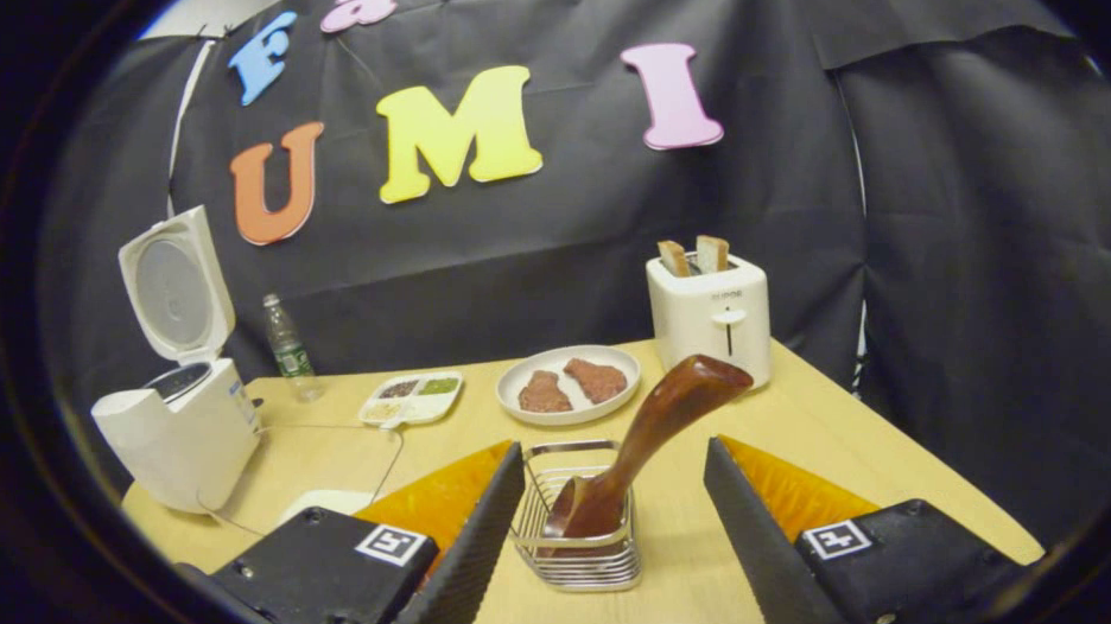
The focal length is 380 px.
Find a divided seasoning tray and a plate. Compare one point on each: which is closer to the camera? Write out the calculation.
Divided seasoning tray: at (411, 399), depth: about 51.8 cm
Plate: at (596, 354), depth: about 60.1 cm
Compare the depths: 51.8 < 60.1
Answer: divided seasoning tray
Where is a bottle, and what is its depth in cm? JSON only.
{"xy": [285, 342], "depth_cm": 48.8}
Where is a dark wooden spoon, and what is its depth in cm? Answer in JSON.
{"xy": [706, 381], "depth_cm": 15.1}
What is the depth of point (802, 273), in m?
0.782
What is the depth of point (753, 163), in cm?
72.7
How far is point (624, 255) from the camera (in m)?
0.747
